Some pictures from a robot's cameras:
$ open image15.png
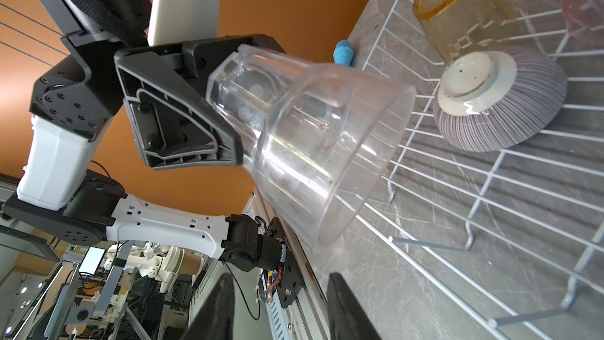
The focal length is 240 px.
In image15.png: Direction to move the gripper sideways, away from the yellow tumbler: left.
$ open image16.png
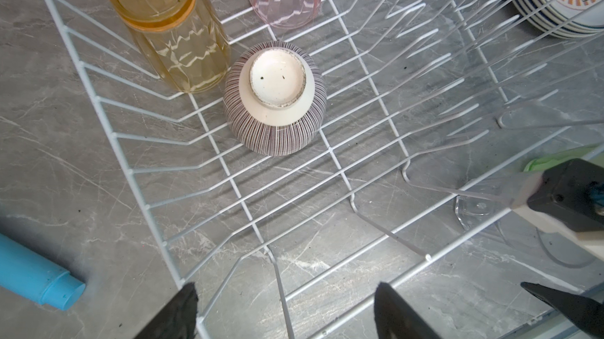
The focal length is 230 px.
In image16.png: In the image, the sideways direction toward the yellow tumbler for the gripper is left.
